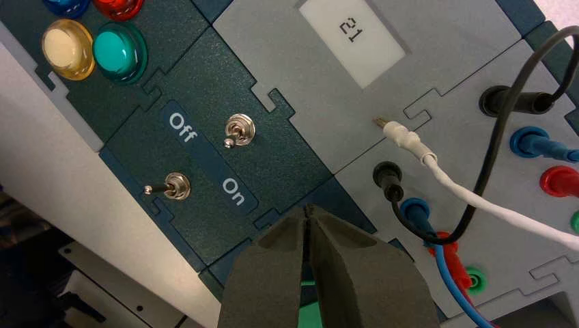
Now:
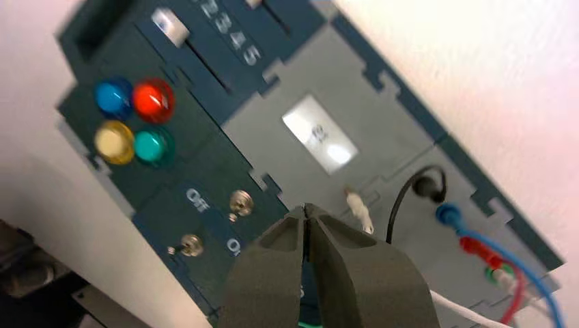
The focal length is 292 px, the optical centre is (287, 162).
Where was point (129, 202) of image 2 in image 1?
[94, 131]
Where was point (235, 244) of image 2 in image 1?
[233, 185]
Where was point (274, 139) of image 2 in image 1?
[286, 39]
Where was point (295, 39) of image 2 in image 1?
out of view
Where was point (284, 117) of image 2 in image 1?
[301, 6]
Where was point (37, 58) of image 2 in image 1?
out of view
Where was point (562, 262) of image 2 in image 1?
out of view
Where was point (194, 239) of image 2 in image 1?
[180, 178]
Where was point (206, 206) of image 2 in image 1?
[194, 134]
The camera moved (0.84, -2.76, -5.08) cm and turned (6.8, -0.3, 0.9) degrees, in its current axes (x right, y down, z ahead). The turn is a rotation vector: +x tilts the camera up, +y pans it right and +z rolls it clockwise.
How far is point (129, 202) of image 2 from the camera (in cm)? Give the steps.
Same point in image 1: (94, 131)
Lens distortion: small
Without the rotation = (94, 131) rotated by (-6.8, 0.3, -0.9) degrees = (97, 169)
Shift in y = 169 - 202 = -33 px
Pixels from centre = 169 - 162 = 7 px
Depth = (focal length × move down - pixels from centre × move ahead) / shift = (292 × (-2.76) - 7 × (-5.08)) / (-33) = (-805.92 - (-35.56)) / (-33) = -770.36 / (-33) = 23.3 cm
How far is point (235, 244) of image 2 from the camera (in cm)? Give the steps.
Same point in image 1: (233, 185)
Lens distortion: small
Without the rotation = (233, 185) rotated by (-6.8, 0.3, -0.9) degrees = (234, 221)
Shift in y = 221 - 244 = -23 px
Pixels from centre = 221 - 162 = 59 px
Depth = (focal length × move down - pixels from centre × move ahead) / shift = (292 × (-2.76) - 59 × (-5.08)) / (-23) = (-805.92 - (-299.72)) / (-23) = -506.2 / (-23) = 22.0 cm
